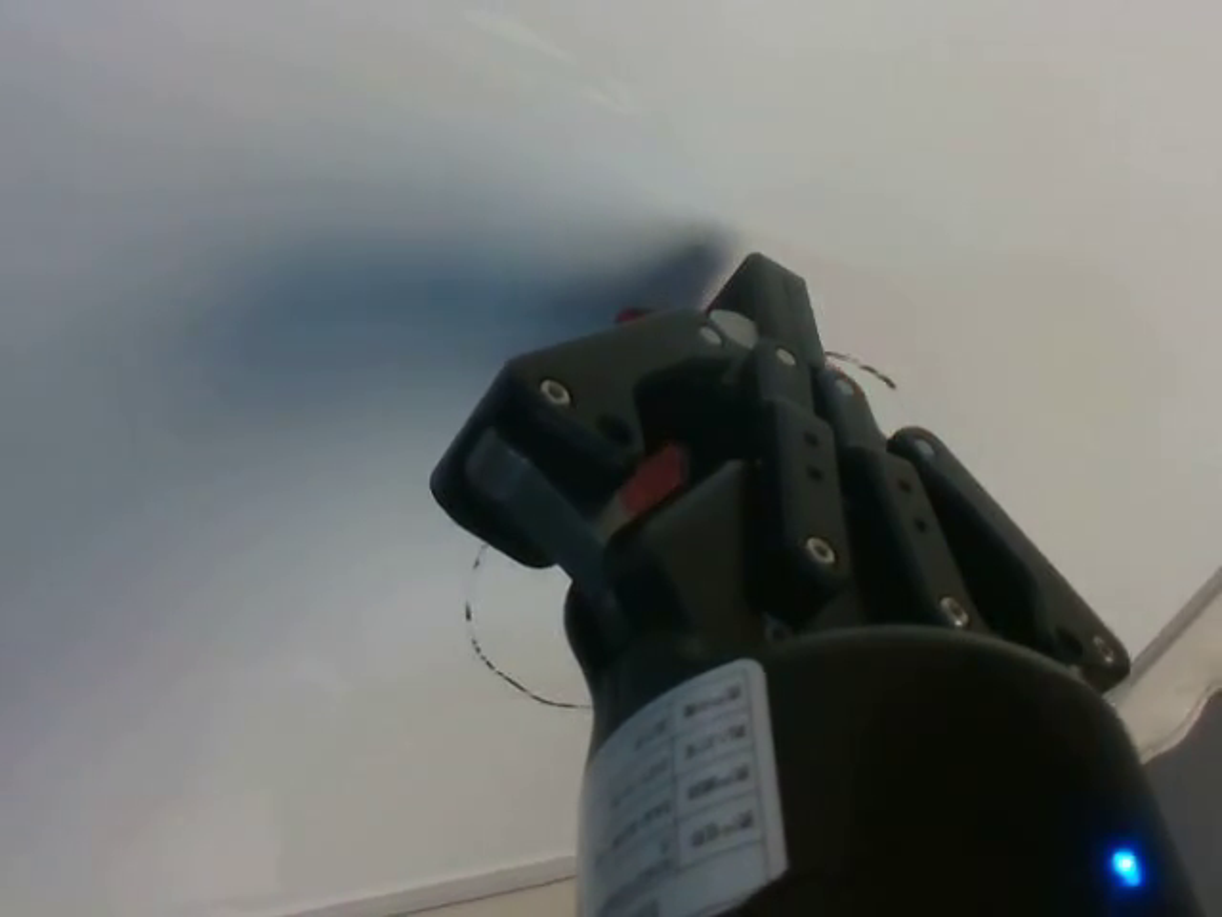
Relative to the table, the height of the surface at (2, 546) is 0 mm.
